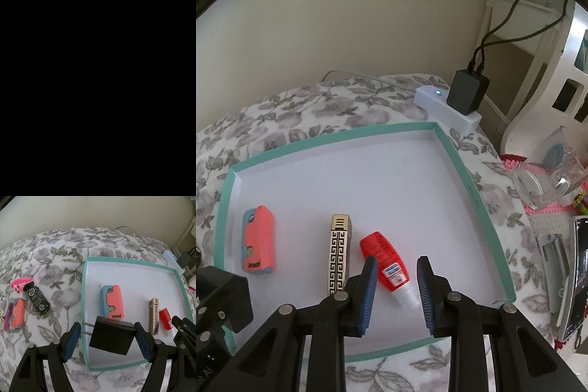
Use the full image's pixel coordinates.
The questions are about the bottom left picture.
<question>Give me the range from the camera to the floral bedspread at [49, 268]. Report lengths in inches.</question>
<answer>Approx. 8.4 in</answer>
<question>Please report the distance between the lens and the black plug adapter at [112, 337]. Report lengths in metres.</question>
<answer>Approx. 0.096 m</answer>
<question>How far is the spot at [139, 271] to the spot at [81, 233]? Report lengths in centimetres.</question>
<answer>Approx. 25.9 cm</answer>
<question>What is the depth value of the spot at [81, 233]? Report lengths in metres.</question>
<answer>Approx. 0.305 m</answer>
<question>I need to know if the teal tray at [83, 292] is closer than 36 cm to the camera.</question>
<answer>Yes</answer>
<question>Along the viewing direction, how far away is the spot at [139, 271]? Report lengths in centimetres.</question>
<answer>Approx. 23.1 cm</answer>
